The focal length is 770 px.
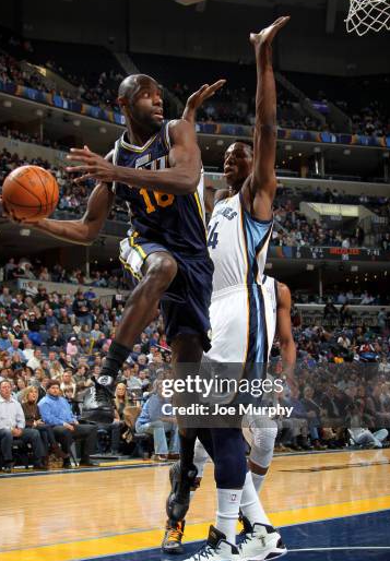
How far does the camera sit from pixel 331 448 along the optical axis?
15236 mm

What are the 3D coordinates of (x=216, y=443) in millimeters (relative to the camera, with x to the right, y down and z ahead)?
(105, 782, 3675)

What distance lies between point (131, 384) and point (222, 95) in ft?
88.4

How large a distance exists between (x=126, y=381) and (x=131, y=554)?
9040mm

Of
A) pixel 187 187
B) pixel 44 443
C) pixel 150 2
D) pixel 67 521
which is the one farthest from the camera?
pixel 150 2

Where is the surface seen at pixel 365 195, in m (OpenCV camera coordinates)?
(8.17, -4.06, 36.88)

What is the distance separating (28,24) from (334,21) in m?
15.3

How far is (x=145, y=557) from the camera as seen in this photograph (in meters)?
4.11

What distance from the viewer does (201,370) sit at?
3971 millimetres

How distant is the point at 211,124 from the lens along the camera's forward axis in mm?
33909

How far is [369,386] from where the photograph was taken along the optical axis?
52.7 ft

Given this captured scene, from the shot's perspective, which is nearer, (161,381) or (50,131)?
(161,381)

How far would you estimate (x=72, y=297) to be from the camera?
74.3 ft

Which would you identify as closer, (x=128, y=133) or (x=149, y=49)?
(x=128, y=133)

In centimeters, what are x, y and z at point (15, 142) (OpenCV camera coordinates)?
(-660, -509, 2825)

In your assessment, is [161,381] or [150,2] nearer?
[161,381]

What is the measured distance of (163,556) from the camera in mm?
4141

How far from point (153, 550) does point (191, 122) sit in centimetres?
237

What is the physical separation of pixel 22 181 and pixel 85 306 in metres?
16.8

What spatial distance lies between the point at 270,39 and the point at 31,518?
3.90 m

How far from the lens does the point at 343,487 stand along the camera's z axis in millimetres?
7933

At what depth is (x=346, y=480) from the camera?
28.5 ft

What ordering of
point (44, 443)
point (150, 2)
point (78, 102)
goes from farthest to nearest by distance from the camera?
1. point (150, 2)
2. point (78, 102)
3. point (44, 443)
